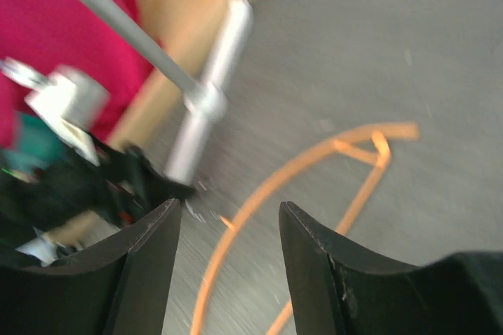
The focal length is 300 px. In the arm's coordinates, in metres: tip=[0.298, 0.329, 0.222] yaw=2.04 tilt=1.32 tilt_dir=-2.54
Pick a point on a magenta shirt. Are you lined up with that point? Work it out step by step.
Magenta shirt: pixel (47, 33)
Where the gripper would land if lowered vertically: (324, 258)
Error right in the picture ≈ -0.289 m
Error up in the picture ≈ 0.291 m
Picture right, in the arm's axes = (cos(yaw), sin(yaw)) = (cos(2.04), sin(2.04)) = (-0.452, 0.892)
Picture up, in the arm's axes = (-sin(yaw), cos(yaw)) = (-0.892, -0.452)
Move = error right × picture right + error up × picture up = -0.289 × (-0.452, 0.892) + 0.291 × (-0.892, -0.452) = (-0.129, -0.389) m
Target = tip + move = (0.298, 0.329) + (-0.129, -0.389) = (0.169, -0.060) m
Distance to move = √((-0.129)² + (-0.389)²) = 0.410 m
Lined up (within 0.02 m)? 0.410 ≥ 0.02, so no
